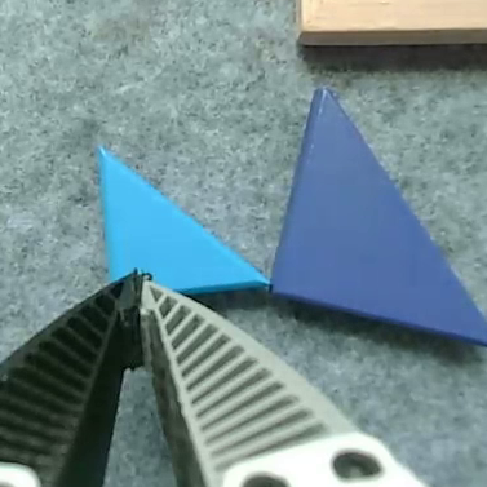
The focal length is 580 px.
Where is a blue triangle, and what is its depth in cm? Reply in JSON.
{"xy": [357, 253], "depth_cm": 12.2}
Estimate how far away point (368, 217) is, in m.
0.122
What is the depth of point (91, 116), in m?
0.138
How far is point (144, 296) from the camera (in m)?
0.118
